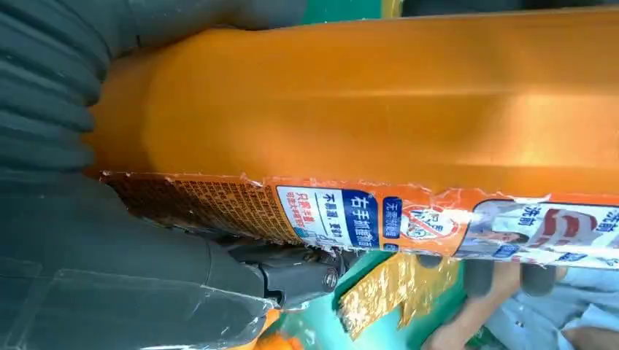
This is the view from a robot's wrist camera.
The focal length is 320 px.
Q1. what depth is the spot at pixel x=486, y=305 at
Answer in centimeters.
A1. It's 66.0 cm away.

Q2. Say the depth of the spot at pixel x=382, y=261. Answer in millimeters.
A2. Approximately 418 mm.

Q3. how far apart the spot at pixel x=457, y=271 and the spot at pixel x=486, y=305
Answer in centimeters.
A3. approx 14.9 cm

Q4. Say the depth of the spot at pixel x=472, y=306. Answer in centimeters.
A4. I'd say 66.7 cm.

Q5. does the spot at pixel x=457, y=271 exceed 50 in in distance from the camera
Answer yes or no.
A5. No

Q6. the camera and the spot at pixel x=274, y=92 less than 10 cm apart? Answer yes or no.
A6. Yes

